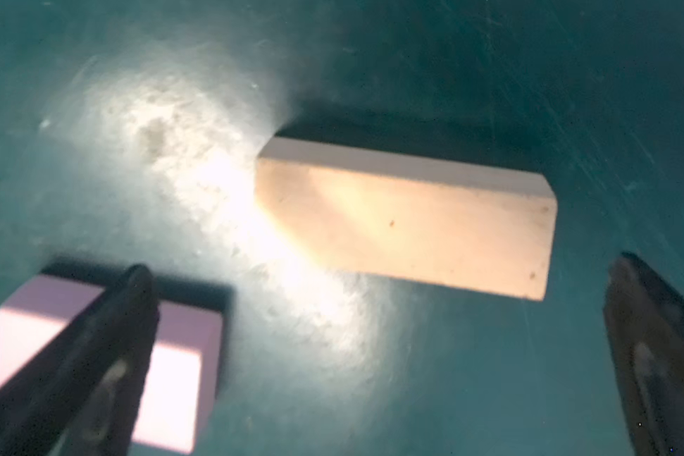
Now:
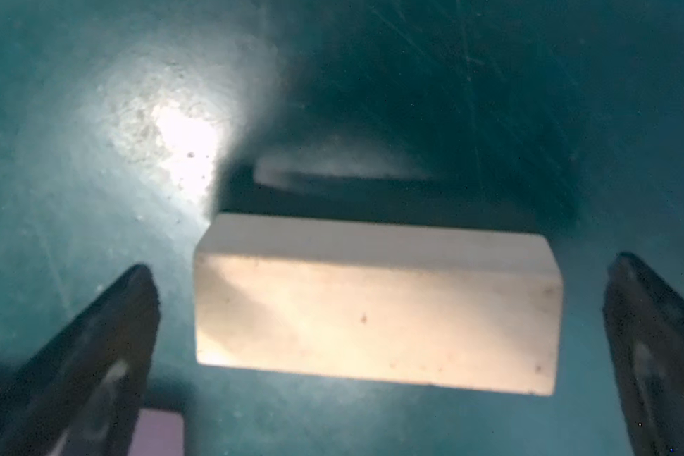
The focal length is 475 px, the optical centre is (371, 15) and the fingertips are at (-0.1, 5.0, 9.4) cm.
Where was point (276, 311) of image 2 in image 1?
[319, 211]
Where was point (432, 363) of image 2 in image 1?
[445, 265]
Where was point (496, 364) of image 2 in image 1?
[498, 269]
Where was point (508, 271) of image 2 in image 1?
[513, 192]
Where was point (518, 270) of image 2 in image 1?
[521, 192]
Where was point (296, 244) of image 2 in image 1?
[339, 159]
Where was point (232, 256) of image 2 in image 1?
[287, 163]
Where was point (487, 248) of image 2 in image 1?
[496, 176]
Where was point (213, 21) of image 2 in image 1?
out of view
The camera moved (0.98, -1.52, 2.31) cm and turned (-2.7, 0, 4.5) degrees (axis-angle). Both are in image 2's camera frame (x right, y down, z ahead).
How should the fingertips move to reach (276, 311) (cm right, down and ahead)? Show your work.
Same point in image 1: (319, 211)
Lens distortion: small
Without the rotation = (319, 211) rotated by (2.7, 0, -4.5) degrees = (334, 189)
Parallax in y = 189 - 311 = -122 px
Pixels from centre = 189 - 15 = 174 px
Depth = (focal length · move down - pixels from centre · move ahead) / parallax = (475 · (-1.52) - 174 · 2.31) / (-122) = (-722 - 401.94) / (-122) = -1123.94 / (-122) = 9.2 cm
Right of the camera ≈ -1.8 cm
Down from the camera ≈ 5.4 cm
Offset = (right, down, depth) - fingertips = (-1.8, 5.4, 9.2) - (-0.1, 5.0, 9.4) = (-1.7, 0.4, -0.2) cm
Between the fingers? yes
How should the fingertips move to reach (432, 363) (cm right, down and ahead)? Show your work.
Same point in image 1: (445, 265)
Lens distortion: small
Without the rotation = (445, 265) rotated by (2.7, 0, -4.5) degrees = (461, 231)
Parallax in y = 231 - 363 = -132 px
Pixels from centre = 231 - 15 = 216 px
Depth = (focal length · move down - pixels from centre · move ahead) / parallax = (475 · (-1.52) - 216 · 2.31) / (-132) = (-722 - 498.96) / (-132) = -1220.96 / (-132) = 9.2 cm
Right of the camera ≈ 1.2 cm
Down from the camera ≈ 6.4 cm
Offset = (right, down, depth) - fingertips = (1.2, 6.4, 9.2) - (-0.1, 5.0, 9.4) = (1.3, 1.4, -0.2) cm
Between the fingers? maybe
